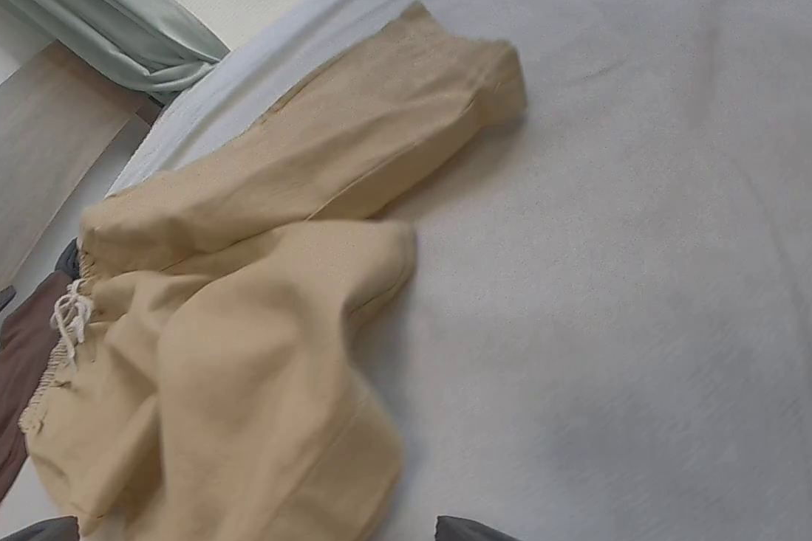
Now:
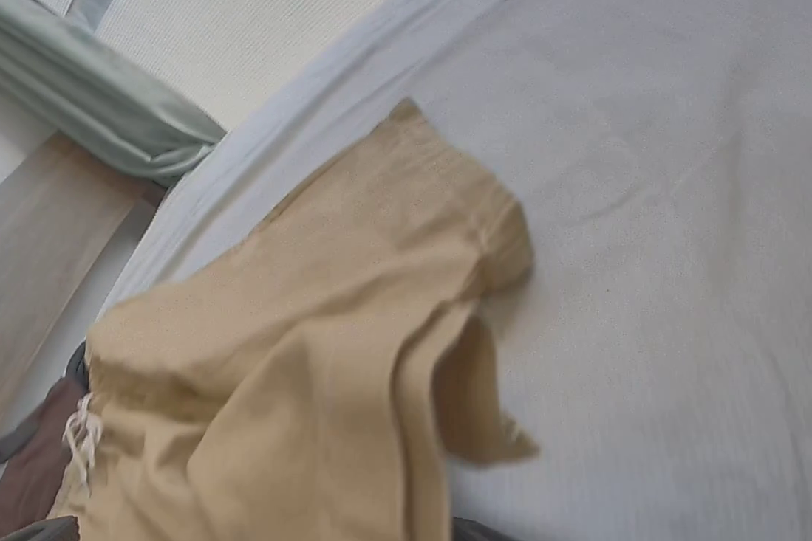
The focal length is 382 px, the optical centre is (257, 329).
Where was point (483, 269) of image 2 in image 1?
[480, 99]
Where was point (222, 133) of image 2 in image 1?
[225, 52]
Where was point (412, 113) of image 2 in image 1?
[422, 14]
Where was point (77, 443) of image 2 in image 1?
[66, 324]
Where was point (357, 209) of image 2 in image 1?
[363, 86]
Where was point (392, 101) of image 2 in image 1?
[403, 6]
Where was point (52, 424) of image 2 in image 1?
[40, 313]
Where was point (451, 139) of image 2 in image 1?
[457, 32]
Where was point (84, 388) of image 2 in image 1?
[74, 276]
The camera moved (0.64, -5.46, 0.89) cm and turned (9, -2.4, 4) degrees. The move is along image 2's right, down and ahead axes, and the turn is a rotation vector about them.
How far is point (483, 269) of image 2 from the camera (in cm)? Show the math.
Match in image 1: (480, 99)
Lens distortion: too large to triangulate
Depth ≈ 12.6 cm
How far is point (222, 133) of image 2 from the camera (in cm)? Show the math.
Match in image 1: (225, 52)
Lens distortion: too large to triangulate
Depth ≈ 122.2 cm
